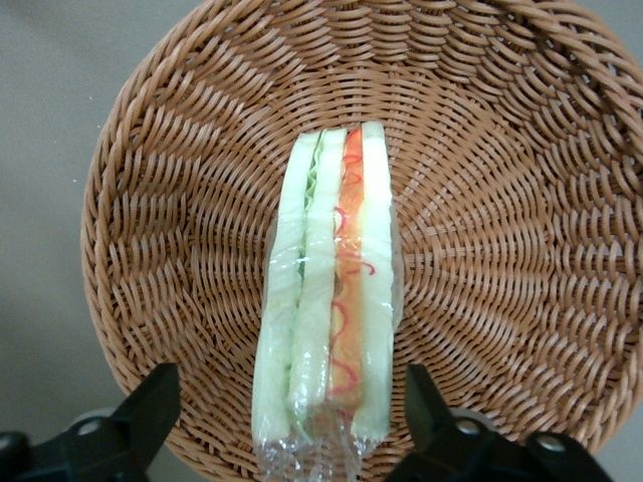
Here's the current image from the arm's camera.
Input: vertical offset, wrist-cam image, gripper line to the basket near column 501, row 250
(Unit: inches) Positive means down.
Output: -1.6
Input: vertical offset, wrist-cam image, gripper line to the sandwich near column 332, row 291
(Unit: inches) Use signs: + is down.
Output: -1.5
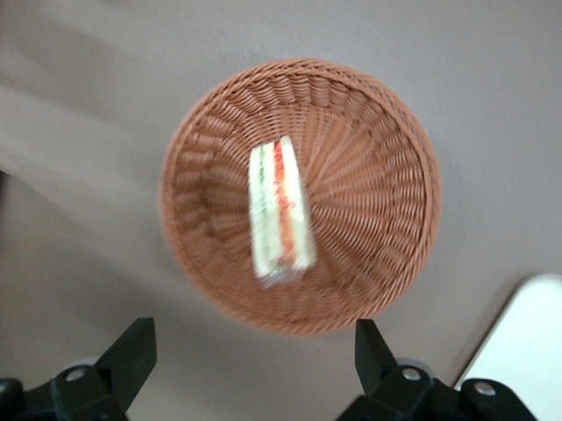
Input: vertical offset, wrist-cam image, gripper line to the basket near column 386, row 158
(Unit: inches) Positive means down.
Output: -3.1
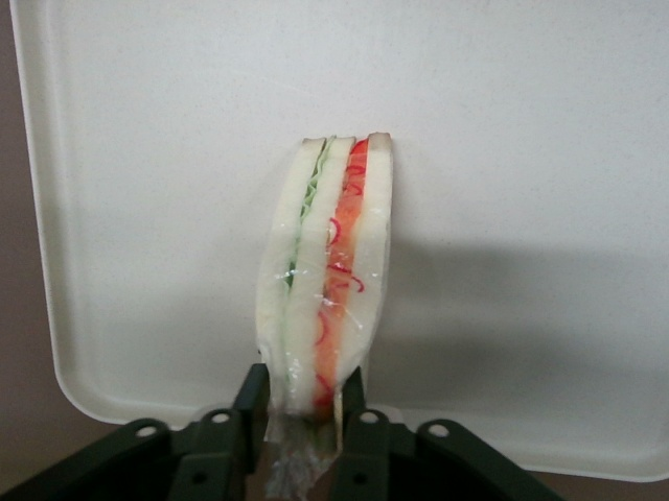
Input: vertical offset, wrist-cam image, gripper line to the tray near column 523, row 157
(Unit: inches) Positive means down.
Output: -3.7
